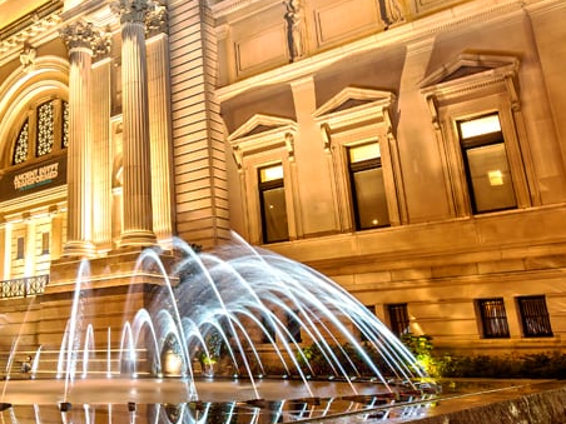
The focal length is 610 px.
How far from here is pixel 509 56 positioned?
17217 millimetres

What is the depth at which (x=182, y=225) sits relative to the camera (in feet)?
65.4

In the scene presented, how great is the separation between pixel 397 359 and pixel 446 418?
9.95 metres

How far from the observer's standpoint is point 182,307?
18.3 metres

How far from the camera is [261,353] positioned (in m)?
17.7

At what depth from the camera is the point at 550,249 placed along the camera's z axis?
53.1 ft

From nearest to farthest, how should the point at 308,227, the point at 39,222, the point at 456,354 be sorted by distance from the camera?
1. the point at 456,354
2. the point at 308,227
3. the point at 39,222

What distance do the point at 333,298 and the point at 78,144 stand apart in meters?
10.3

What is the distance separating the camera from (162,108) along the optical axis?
2047 centimetres

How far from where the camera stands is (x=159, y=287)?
59.1ft

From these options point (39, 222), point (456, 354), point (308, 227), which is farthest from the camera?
point (39, 222)

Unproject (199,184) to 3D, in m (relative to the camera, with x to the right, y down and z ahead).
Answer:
(-2.76, -0.91, 19.86)

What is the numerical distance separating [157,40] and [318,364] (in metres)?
12.4

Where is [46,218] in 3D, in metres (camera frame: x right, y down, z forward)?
(-10.66, 0.36, 26.29)

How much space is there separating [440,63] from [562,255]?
19.4 feet

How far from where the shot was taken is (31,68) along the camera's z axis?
26.4 m

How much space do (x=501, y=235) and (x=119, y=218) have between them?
38.1 ft

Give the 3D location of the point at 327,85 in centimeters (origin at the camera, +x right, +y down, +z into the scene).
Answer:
(131, -404, 1978)

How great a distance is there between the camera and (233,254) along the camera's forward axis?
1957 cm

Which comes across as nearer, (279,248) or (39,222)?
(279,248)

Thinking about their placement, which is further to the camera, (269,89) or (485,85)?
(269,89)

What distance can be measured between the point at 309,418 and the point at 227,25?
1835cm
